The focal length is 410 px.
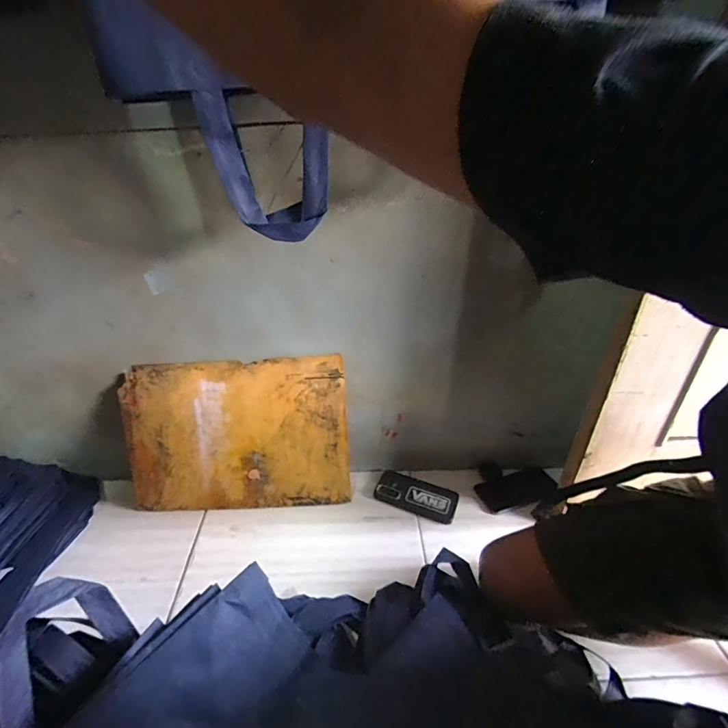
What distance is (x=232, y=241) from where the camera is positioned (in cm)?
62.4

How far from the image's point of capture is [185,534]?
2.422 feet

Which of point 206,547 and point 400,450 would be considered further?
point 400,450

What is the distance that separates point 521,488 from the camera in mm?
835

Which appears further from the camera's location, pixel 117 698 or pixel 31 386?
pixel 31 386

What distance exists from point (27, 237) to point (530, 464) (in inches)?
38.94

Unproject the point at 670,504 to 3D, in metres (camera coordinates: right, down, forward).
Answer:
(0.384, 0.176, 0.512)

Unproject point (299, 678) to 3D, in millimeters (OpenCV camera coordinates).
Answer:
(-72, 348, 453)

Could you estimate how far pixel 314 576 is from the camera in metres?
0.674

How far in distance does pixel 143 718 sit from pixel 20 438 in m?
0.616

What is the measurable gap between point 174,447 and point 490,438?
625 mm

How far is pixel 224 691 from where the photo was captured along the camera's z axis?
435 mm

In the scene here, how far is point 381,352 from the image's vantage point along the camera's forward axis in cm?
75.5

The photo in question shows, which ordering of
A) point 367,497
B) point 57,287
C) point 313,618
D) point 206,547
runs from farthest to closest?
point 367,497
point 206,547
point 57,287
point 313,618

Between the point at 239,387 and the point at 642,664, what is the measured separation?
74.5 centimetres

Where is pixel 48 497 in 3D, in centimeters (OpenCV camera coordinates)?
(-57.1, 24.2, 74.0)

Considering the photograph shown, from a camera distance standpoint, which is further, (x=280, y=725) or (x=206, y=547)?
(x=206, y=547)

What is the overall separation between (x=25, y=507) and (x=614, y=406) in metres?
0.979

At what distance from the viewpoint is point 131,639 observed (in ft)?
1.570

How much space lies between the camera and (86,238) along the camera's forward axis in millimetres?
602

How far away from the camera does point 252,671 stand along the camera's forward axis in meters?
0.452

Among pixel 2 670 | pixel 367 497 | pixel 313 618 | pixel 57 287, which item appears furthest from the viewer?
pixel 367 497

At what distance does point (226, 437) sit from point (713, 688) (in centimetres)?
80.6
